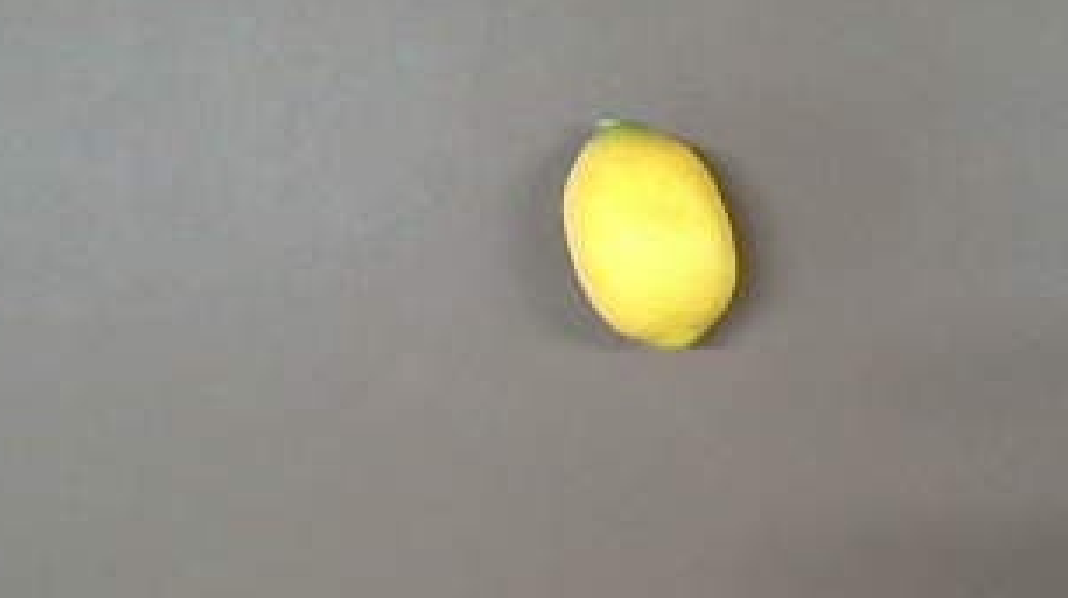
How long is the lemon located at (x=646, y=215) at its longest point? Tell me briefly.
Somewhere around 91 millimeters.
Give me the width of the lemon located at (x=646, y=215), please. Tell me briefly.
Maybe 60 millimeters.
